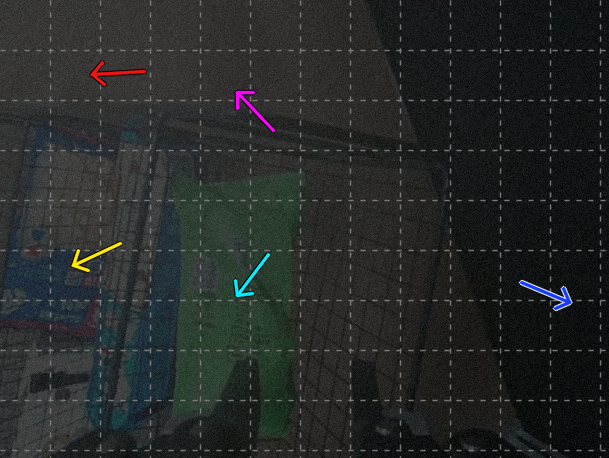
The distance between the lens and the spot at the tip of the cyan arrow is 18 centimetres.
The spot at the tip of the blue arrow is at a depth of 65 centimetres.
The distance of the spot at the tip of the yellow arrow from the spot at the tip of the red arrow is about 19 centimetres.
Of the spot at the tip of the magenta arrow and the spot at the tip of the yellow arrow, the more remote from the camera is the spot at the tip of the magenta arrow.
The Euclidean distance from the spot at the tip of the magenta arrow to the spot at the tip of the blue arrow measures 51 centimetres.
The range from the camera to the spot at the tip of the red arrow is 52 centimetres.
